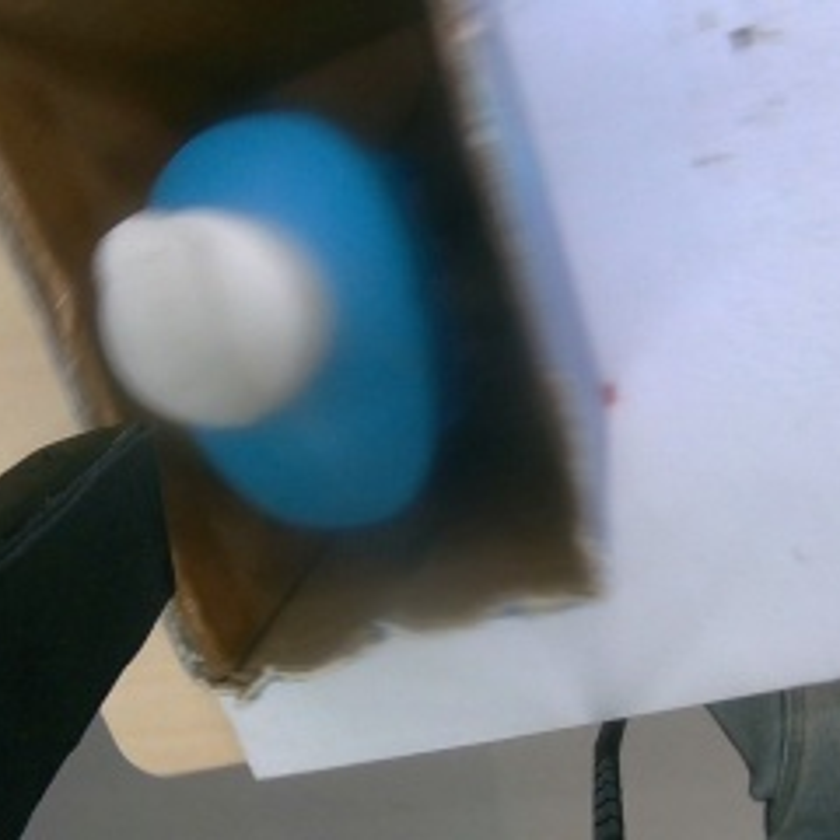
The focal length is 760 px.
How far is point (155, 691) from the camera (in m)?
0.388
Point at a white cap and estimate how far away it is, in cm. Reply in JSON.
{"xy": [211, 309], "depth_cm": 10.9}
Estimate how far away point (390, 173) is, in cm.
14.6
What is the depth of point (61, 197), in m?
0.163
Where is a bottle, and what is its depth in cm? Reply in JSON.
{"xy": [264, 281], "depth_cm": 11.1}
